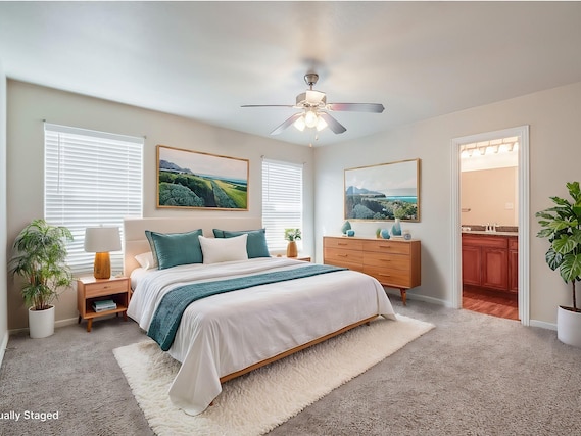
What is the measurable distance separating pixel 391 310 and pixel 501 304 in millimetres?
2010

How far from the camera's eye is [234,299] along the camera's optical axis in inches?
93.5

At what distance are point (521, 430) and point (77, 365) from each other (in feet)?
10.6

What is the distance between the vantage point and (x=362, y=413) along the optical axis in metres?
1.94

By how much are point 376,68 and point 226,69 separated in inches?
55.7

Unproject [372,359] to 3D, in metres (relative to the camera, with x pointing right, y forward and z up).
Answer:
(0.71, 2.61, -1.23)

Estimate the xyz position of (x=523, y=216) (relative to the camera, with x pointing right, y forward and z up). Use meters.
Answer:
(2.72, 3.51, 0.01)

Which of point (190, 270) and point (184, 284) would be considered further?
point (190, 270)

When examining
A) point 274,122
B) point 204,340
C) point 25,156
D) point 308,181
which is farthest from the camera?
point 308,181

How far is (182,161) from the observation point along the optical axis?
172 inches

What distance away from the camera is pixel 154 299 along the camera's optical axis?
2.74 meters

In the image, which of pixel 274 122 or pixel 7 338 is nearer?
pixel 7 338

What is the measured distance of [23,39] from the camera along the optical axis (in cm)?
242

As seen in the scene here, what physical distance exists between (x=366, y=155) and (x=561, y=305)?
3.24 m

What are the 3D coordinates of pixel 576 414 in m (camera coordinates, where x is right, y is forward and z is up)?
(1.82, 1.92, -1.25)

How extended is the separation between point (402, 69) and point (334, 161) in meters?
2.91

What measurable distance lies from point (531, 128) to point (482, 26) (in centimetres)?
191

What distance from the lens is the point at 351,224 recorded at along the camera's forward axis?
5424 mm

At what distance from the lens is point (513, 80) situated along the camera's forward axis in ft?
10.1

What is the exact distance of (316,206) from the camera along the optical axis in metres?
6.10

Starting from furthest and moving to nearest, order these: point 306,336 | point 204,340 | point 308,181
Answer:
point 308,181, point 306,336, point 204,340

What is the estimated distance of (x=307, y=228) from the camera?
602 centimetres

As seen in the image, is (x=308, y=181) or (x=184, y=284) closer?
(x=184, y=284)
